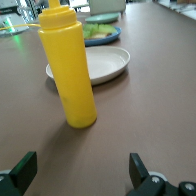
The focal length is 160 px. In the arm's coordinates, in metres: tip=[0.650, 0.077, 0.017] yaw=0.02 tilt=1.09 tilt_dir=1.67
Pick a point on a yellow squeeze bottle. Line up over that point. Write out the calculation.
Yellow squeeze bottle: at (67, 65)
Spot straight below the gripper: (87, 166)
Error right in the picture ≈ -0.006 m
Error up in the picture ≈ 0.061 m
Picture right, in the arm's axes = (cos(yaw), sin(yaw)) = (cos(0.02), sin(0.02)) = (1.000, 0.020)
Picture up, in the arm's axes = (-sin(yaw), cos(yaw)) = (-0.020, 1.000)
Move = error right × picture right + error up × picture up = -0.006 × (1.000, 0.020) + 0.061 × (-0.020, 1.000) = (-0.007, 0.061) m
New position = tip + move = (0.650, 0.077) + (-0.007, 0.061) = (0.643, 0.138) m
Length of the move = √((-0.007)² + 0.061²) = 0.061 m
Lined up before the move (within 0.02 m)? 0.061 ≥ 0.02, so no
